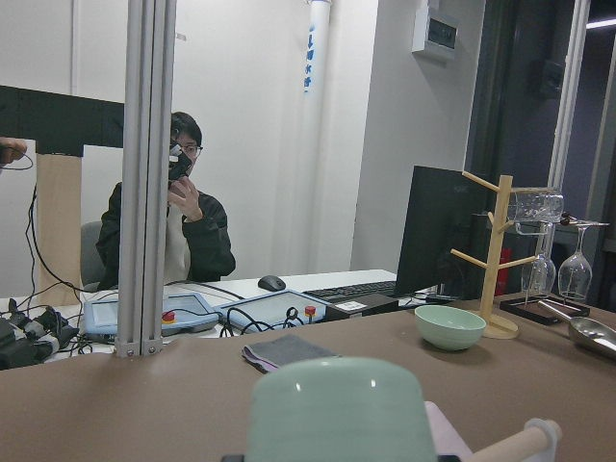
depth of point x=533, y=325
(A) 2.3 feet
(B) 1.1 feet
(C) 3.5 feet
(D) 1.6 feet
(C)
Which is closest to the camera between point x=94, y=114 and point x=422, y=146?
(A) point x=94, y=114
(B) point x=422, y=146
(A)
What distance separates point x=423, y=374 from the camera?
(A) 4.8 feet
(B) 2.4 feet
(B)
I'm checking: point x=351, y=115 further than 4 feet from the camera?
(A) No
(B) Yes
(B)
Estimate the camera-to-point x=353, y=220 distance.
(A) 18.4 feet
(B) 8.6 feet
(B)
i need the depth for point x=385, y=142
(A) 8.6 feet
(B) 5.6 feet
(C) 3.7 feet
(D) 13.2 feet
(A)
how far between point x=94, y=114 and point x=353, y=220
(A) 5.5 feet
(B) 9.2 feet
(A)
